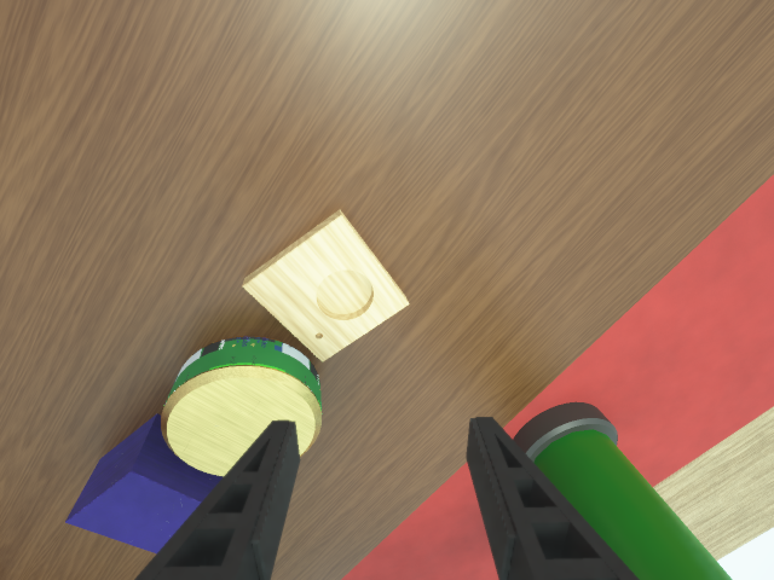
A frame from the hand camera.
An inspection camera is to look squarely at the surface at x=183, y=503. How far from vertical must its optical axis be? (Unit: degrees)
approximately 1 degree

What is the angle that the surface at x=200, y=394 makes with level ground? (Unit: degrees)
approximately 1 degree

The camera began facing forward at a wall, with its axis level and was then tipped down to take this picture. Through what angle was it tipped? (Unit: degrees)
approximately 60 degrees

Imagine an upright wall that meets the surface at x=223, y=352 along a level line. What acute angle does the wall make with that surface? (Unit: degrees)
approximately 0 degrees

